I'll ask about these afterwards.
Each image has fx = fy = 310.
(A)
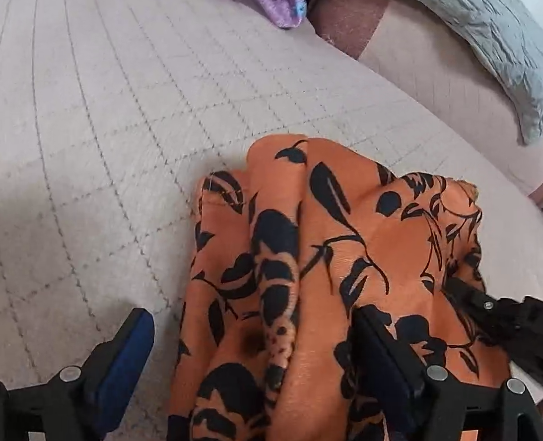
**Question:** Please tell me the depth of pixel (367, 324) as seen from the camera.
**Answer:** 9.1 centimeters

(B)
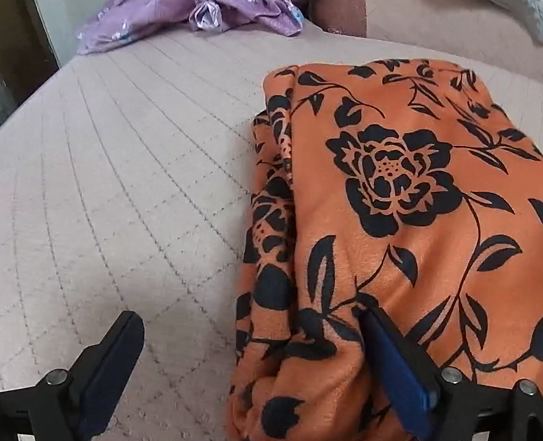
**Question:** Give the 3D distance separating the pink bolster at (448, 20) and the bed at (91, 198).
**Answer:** 66.1 centimeters

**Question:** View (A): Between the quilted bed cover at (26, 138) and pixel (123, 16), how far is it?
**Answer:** 18.2 centimeters

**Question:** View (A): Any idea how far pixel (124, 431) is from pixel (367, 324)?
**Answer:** 10.2 centimeters

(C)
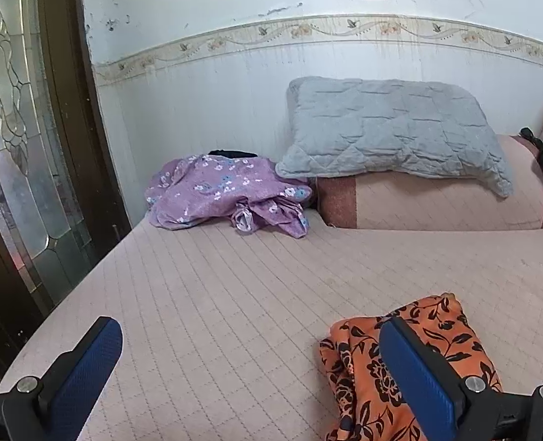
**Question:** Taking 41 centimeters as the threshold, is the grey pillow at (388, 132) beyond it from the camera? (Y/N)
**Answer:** Y

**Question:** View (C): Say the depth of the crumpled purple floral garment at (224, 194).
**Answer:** 73.4 centimeters

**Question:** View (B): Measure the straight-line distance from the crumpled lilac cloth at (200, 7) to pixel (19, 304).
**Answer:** 47.7 centimeters

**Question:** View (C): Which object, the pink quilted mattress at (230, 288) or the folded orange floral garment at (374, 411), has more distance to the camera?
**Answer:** the pink quilted mattress

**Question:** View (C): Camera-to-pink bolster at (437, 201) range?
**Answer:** 71.4 centimeters

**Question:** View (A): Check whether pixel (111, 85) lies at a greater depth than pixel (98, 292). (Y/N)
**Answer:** Y

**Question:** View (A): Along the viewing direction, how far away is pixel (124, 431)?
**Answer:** 8.9 centimeters

